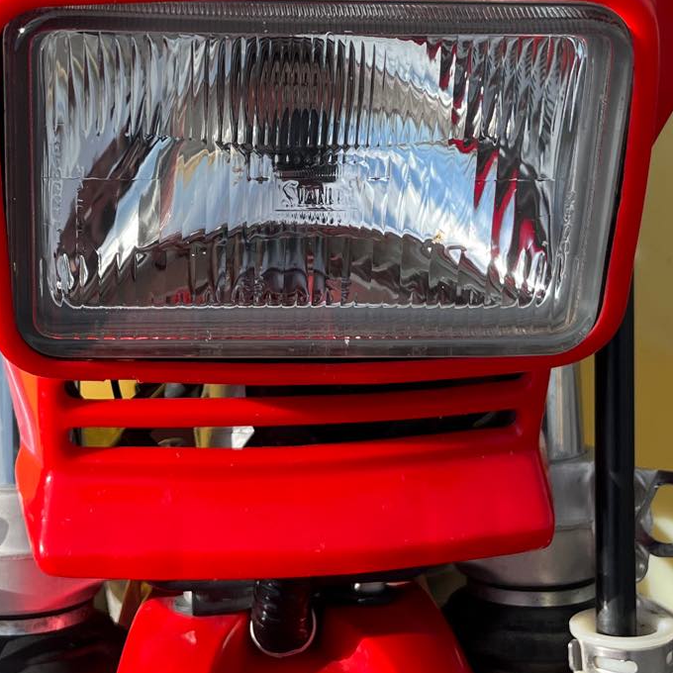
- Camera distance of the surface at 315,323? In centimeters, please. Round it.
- ~57 cm
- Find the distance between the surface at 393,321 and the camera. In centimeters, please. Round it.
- ~57 cm
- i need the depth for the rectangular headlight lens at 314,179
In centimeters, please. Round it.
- ~57 cm
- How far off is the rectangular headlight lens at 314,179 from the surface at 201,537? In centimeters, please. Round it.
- ~12 cm
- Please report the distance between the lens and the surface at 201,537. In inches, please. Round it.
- ~23 in
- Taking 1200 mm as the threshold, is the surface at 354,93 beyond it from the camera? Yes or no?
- No
